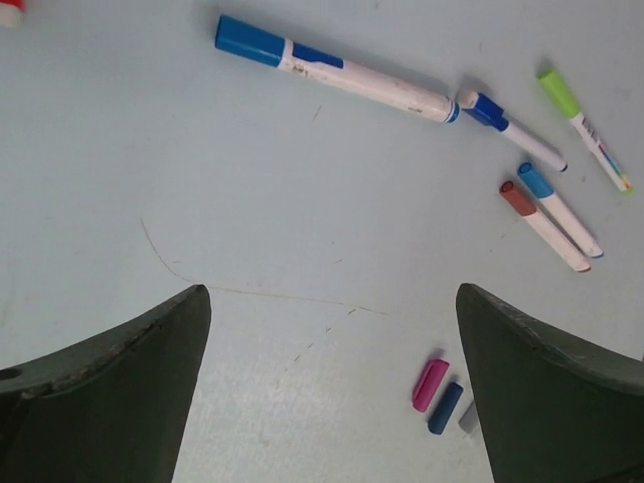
Any idea how far the point at column 125, row 334 is from the point at column 457, row 346? I need it in inches. Return JSON.
Answer:
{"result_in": 11.1}
Report the depth value at the point at column 317, row 323. I need it in inches. Return JSON.
Answer:
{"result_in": 11.0}
How far from the camera would you say the point at column 394, row 70 is? I need it in inches. Return JSON.
Answer:
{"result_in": 9.8}
From where the camera sits, does the point at column 229, row 144 lie nearer than the point at column 107, row 408? Return JSON.
Answer:
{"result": false}
Order the point at column 514, row 350 and the point at column 457, row 346 by distance to the camera: which is closest? Return JSON.
Answer:
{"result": "point at column 514, row 350"}
Can you tell how far the point at column 125, row 334 is from the camera? I need it in inches. Return JSON.
Answer:
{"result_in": 3.9}
Please determine how far apart the point at column 107, row 408 and the point at column 394, row 70 are. I need it in inches. Return JSON.
Answer:
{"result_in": 9.0}
